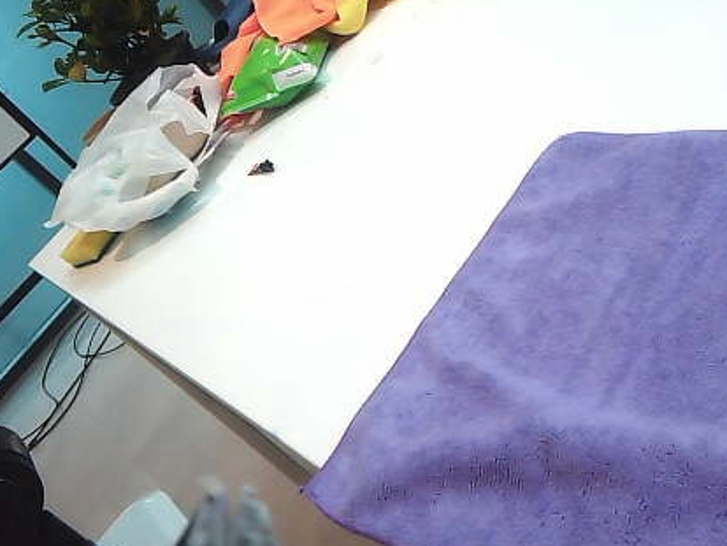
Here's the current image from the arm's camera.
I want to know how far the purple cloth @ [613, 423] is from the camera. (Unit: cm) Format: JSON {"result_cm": 36.2}
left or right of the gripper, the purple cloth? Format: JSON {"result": "right"}
